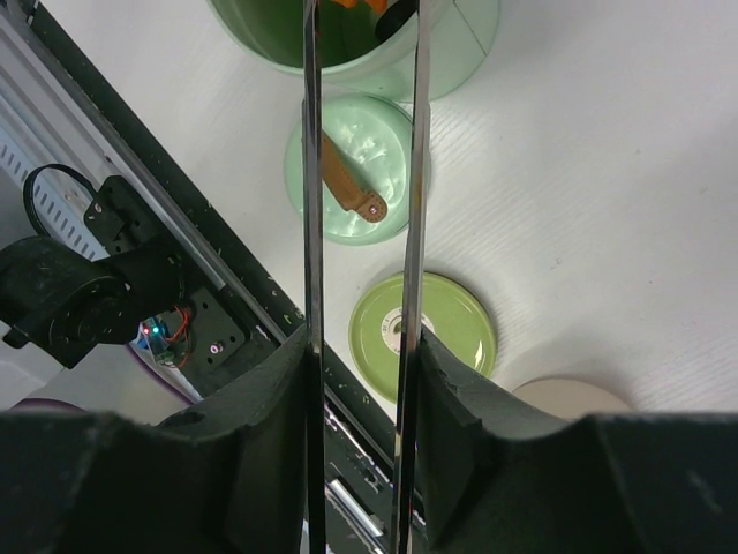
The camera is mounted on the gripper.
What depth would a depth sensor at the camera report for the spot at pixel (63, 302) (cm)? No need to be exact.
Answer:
About 29 cm
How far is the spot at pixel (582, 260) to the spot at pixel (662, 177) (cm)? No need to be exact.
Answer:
About 7 cm
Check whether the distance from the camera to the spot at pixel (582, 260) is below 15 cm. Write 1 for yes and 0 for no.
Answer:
0
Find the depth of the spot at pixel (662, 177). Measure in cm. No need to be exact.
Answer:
About 27 cm
